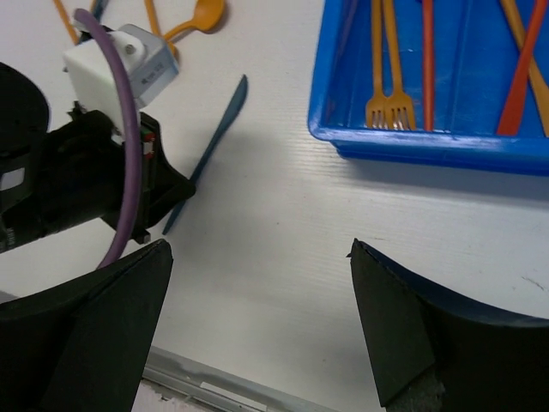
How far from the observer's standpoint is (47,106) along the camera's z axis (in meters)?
0.16

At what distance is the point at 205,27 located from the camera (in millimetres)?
354

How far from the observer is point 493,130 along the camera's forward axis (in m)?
0.26

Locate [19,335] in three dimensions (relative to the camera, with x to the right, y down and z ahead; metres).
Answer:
(-0.047, 0.023, 0.061)

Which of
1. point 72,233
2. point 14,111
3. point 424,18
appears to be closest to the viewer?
point 14,111

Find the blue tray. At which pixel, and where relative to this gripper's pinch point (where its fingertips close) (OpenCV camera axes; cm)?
(412, 146), offset (9.0, -5.6, 5.5)

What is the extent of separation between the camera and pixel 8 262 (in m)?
0.46

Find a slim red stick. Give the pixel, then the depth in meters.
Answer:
(428, 60), 0.270 meters

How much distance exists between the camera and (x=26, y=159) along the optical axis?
6.30 inches

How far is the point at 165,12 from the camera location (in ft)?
1.25

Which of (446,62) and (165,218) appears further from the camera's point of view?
(165,218)

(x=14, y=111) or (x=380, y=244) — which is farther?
(x=380, y=244)

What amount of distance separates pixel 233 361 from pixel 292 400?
67 mm

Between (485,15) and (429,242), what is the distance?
0.608 feet

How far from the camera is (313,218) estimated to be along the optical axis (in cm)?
30.9

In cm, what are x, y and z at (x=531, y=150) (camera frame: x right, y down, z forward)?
(13.9, -3.3, 18.0)

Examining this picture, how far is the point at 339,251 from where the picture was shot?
0.30m

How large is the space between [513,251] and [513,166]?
0.07m

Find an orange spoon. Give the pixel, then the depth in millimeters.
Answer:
[202,16], 355 millimeters

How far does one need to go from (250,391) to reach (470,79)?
13.31 inches
